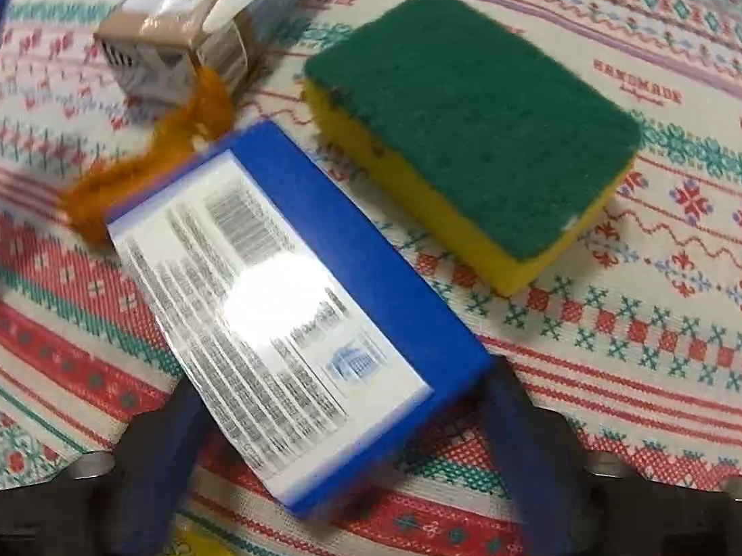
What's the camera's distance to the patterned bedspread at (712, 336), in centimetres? 11.4 centimetres.
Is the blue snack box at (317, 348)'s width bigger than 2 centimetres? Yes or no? Yes.
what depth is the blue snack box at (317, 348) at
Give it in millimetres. 93 millimetres.
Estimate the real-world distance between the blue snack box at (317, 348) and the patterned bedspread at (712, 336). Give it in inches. 5.2 inches.
